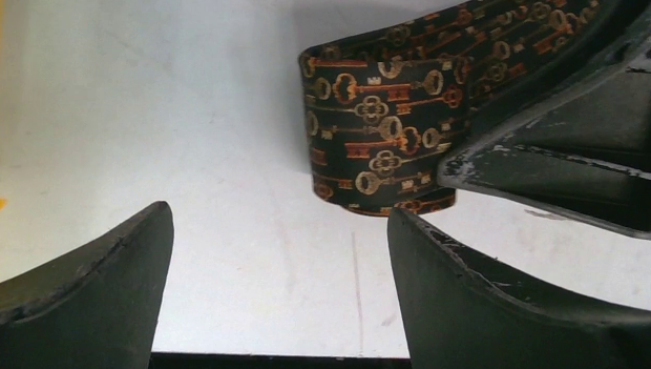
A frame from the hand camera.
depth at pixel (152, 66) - 7 in
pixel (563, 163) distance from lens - 7 in
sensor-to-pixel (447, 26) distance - 9 in
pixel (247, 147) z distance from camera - 8 in
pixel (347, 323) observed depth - 10 in
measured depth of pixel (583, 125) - 7 in
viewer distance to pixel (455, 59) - 8 in
